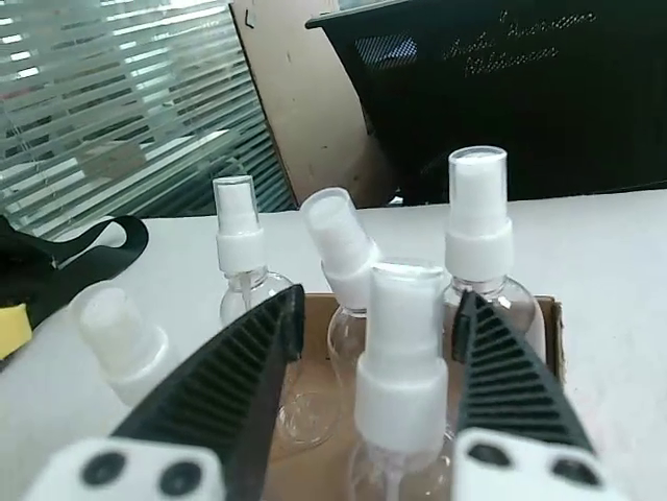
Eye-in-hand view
Pixel (211,272) is at a depth of 554 millimetres.
Pixel (183,293) is at a depth of 520 millimetres.
Pixel (267,286) is at a depth of 225 millimetres.
